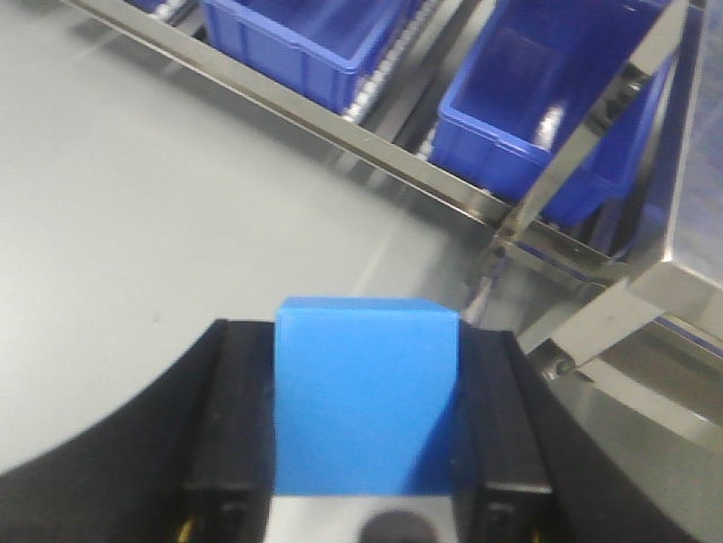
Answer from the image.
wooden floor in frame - no
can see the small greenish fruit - no
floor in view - yes
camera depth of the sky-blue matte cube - 4.4in
